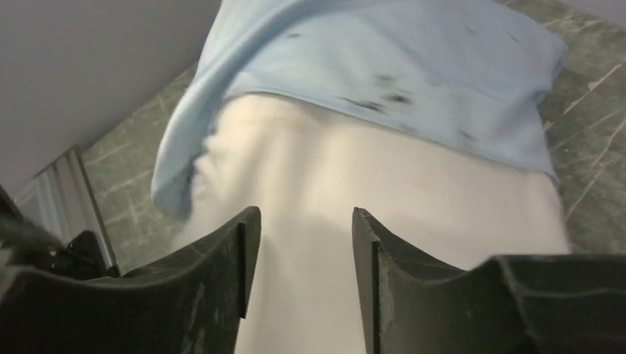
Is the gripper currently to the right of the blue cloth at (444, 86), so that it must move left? no
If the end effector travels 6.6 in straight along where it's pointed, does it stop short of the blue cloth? no
